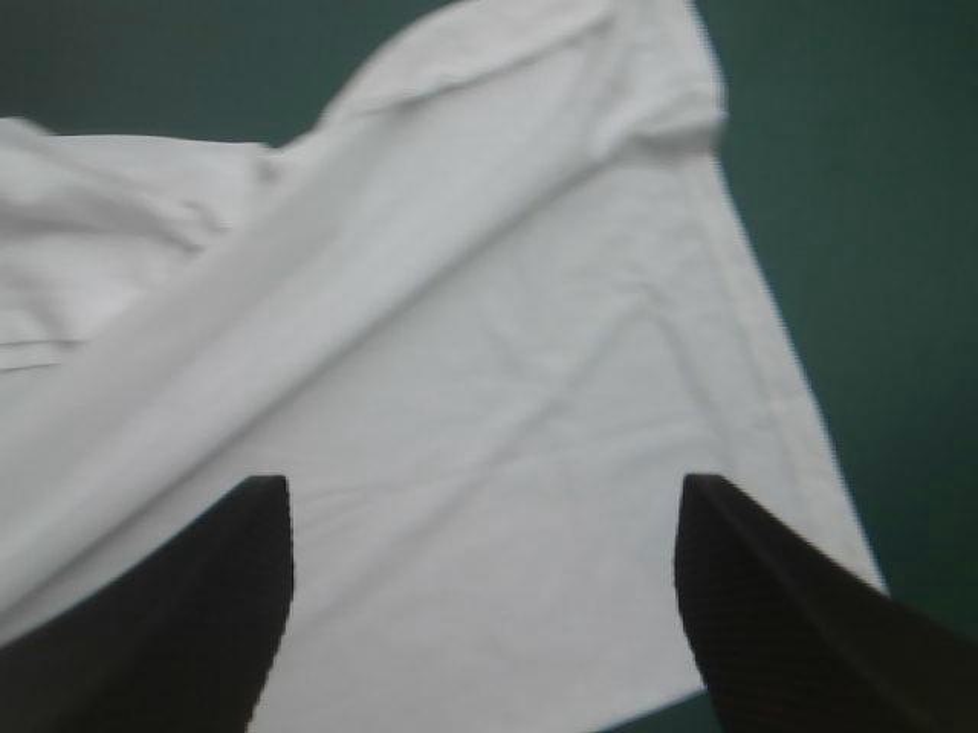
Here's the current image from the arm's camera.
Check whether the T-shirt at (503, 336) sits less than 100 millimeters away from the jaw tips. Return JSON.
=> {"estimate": false}
